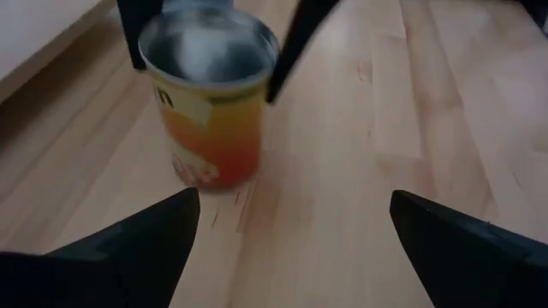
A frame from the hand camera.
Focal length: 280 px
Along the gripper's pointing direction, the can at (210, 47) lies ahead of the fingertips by 4.9 centimetres.
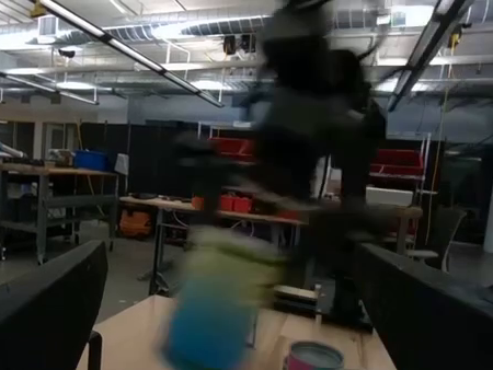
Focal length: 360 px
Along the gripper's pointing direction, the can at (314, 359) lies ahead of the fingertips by 22.7 centimetres.
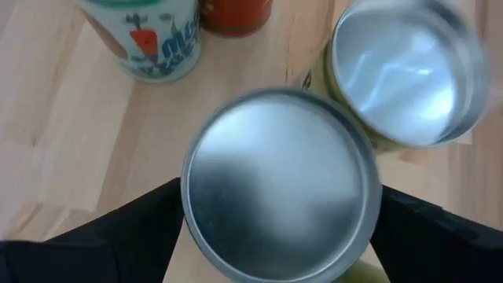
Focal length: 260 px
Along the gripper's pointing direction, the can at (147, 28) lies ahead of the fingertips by 3.9 centimetres.
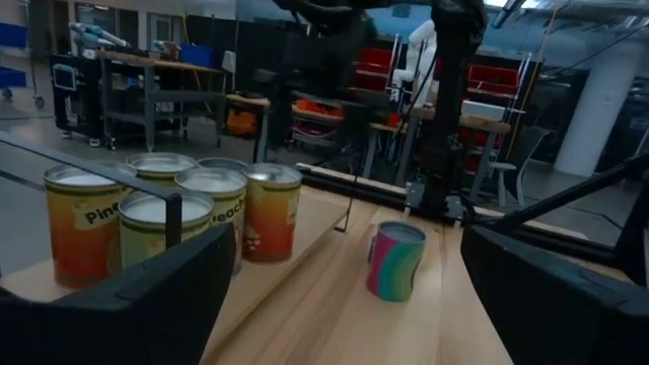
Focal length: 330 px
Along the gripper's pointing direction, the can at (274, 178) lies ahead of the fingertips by 24.4 centimetres.
